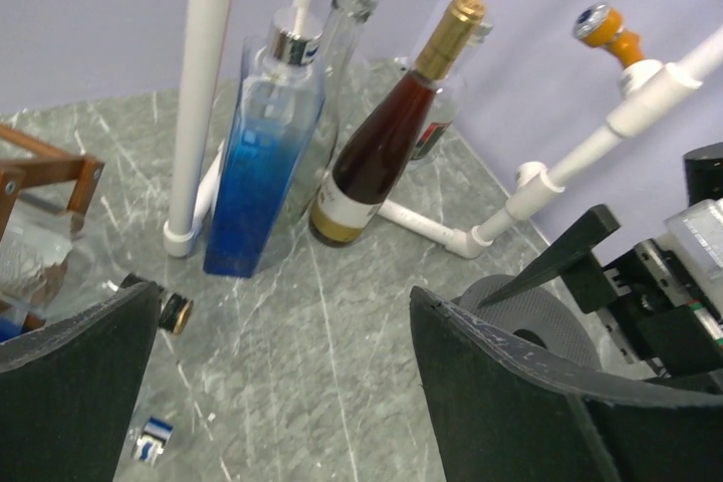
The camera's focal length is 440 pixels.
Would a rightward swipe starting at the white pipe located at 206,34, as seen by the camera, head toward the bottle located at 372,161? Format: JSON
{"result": "yes"}
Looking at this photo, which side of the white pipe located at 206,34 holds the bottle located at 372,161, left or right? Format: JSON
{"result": "right"}
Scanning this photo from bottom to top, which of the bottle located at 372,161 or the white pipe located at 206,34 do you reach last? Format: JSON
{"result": "the white pipe"}
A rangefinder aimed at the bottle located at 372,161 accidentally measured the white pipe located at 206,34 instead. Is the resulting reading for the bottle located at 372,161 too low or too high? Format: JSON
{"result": "too low"}
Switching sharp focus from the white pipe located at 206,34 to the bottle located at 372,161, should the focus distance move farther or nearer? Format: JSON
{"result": "farther"}
